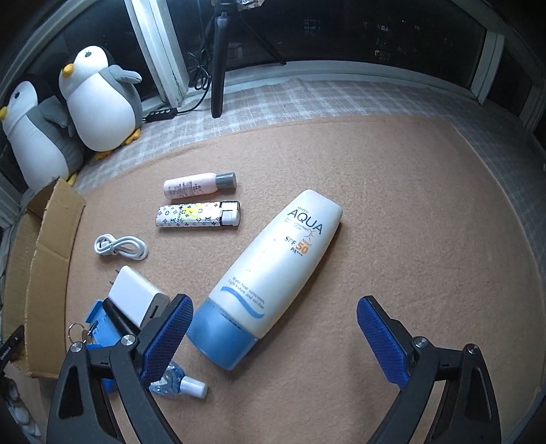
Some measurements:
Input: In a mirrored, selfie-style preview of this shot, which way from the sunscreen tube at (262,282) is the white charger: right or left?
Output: right
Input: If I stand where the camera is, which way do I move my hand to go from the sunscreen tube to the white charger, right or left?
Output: left
